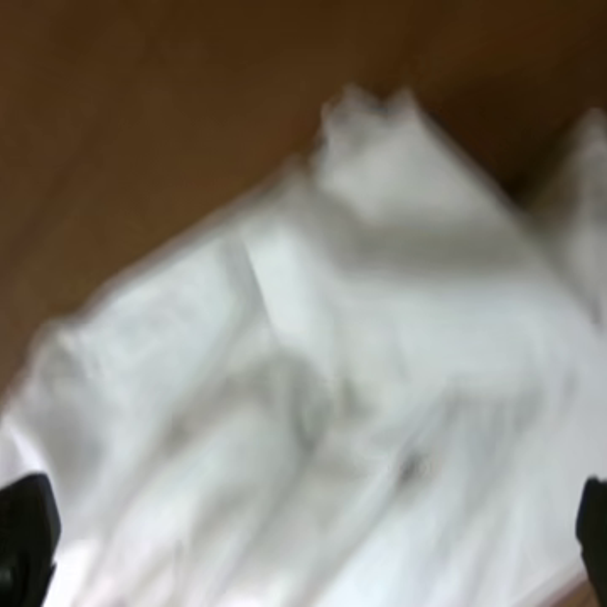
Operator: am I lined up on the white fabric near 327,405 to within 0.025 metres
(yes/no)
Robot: no
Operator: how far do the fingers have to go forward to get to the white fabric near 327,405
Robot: around 10.8 centimetres
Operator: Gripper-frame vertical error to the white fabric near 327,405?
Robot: 5.6 centimetres down
